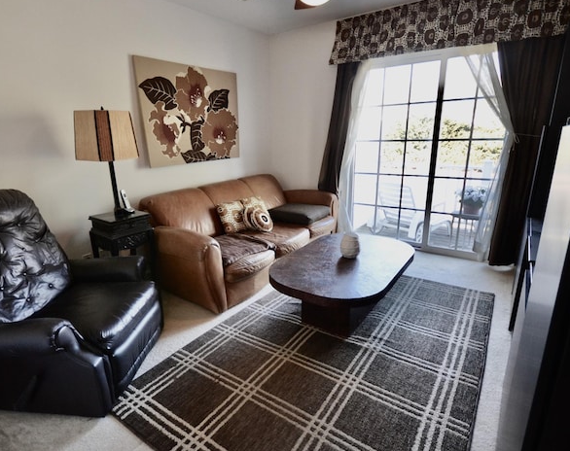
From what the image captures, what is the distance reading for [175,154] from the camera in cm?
330

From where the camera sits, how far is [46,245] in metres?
2.11

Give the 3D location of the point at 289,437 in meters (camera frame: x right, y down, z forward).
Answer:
(0.02, 0.99, 1.52)

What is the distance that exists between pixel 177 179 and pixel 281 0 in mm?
2004

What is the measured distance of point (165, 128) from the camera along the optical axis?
10.4 ft

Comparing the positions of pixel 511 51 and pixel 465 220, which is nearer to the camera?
pixel 511 51

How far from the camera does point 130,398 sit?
1741 millimetres

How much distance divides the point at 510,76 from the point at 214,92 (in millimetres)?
2854

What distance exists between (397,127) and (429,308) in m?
2.15

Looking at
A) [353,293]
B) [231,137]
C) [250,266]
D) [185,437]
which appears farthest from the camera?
[231,137]

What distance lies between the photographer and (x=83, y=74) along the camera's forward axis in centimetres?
256

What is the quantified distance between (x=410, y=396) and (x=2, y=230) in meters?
2.52

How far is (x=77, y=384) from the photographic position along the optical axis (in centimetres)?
155

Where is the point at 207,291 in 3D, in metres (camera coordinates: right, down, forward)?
(-0.60, 0.51, 2.52)

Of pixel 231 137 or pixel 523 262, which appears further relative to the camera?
pixel 231 137

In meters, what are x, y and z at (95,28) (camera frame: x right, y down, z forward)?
(-1.49, -1.55, 2.59)

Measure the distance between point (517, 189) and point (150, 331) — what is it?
3403 millimetres

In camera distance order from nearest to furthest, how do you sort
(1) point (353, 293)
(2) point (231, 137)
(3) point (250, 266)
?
(1) point (353, 293) → (3) point (250, 266) → (2) point (231, 137)

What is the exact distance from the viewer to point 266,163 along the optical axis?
4.64 metres

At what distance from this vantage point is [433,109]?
3.61 m

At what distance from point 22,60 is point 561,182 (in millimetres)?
3019

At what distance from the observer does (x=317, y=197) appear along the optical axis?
4.11 m

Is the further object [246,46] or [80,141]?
[246,46]
